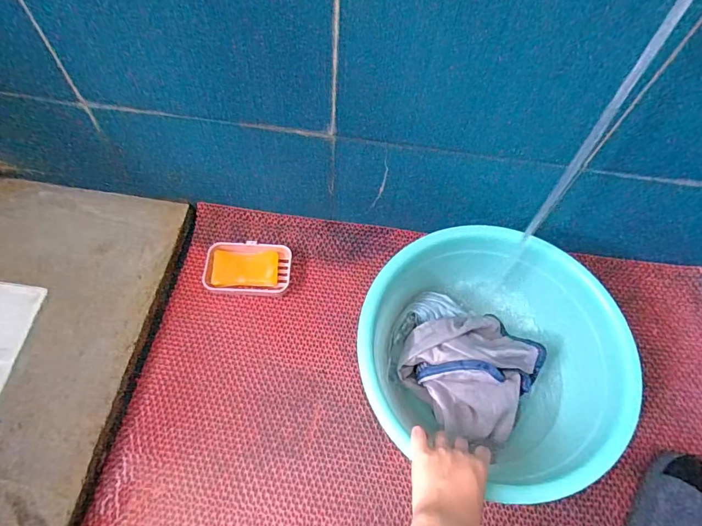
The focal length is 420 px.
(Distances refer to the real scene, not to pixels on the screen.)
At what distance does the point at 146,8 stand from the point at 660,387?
2.852 ft

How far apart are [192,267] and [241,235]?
9.4 cm

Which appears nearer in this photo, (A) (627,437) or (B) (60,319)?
(A) (627,437)

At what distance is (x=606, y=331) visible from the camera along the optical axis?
0.528 metres

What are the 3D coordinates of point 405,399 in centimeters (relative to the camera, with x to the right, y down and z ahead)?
(7.4, 18.4, 56.8)

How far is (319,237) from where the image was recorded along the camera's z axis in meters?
0.708

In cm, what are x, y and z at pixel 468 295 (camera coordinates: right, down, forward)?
(18.1, 5.1, 65.1)

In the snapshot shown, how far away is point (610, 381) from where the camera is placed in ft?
1.692

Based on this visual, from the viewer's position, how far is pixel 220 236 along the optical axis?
2.308 feet

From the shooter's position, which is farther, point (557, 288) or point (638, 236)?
point (638, 236)

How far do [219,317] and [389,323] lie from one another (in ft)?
0.878

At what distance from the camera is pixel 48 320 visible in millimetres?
595

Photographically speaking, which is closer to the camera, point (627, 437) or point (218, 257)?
point (627, 437)

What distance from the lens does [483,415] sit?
541mm

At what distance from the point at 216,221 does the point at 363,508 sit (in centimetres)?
48.1

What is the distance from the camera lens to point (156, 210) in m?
0.687

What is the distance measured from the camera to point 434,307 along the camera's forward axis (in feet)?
1.945

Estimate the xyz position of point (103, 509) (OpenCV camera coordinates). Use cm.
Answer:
(-30.6, 30.4, 52.0)

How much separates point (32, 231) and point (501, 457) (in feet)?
2.499

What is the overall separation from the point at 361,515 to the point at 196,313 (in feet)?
1.216

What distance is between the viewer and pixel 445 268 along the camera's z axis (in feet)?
2.092

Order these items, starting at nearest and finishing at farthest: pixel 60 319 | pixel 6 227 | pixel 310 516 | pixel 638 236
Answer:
pixel 310 516, pixel 60 319, pixel 6 227, pixel 638 236

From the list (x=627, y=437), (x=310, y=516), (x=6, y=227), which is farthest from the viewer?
(x=6, y=227)
